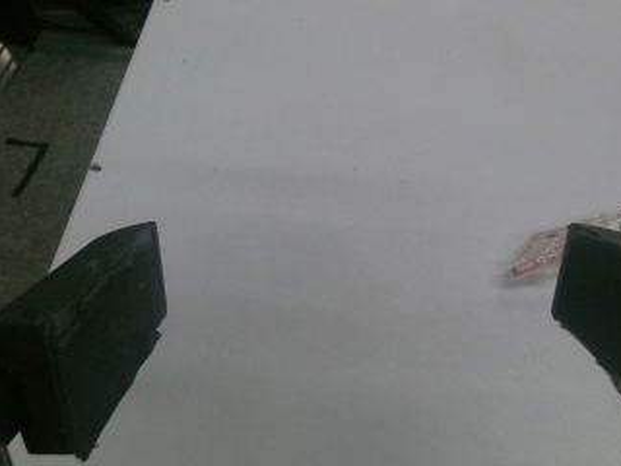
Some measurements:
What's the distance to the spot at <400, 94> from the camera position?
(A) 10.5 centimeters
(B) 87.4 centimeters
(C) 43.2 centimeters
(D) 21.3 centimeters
(D)
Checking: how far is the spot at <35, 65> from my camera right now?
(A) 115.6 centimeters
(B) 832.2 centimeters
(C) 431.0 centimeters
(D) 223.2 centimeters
(A)
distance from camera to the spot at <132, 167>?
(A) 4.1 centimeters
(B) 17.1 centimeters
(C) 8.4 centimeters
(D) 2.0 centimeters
(B)
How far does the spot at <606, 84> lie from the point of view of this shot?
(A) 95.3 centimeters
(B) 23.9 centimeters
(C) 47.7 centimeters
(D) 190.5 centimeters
(B)
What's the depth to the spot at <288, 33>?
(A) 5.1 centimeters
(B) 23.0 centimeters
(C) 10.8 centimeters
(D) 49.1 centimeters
(B)
